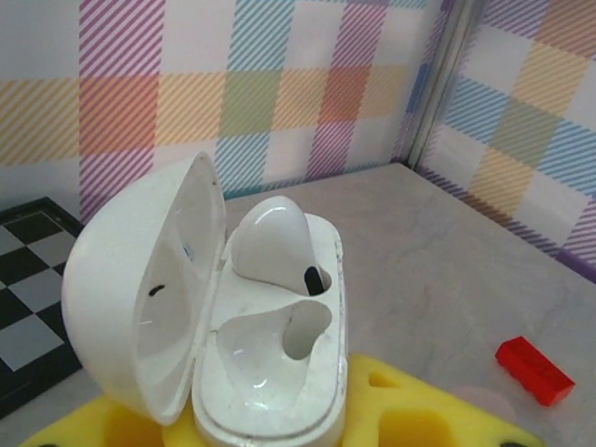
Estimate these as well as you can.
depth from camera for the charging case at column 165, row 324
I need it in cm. 6.6 cm.
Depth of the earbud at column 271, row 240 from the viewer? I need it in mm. 78 mm.
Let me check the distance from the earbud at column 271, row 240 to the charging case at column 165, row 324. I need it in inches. 0.8 in.
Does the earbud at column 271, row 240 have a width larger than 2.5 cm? No.
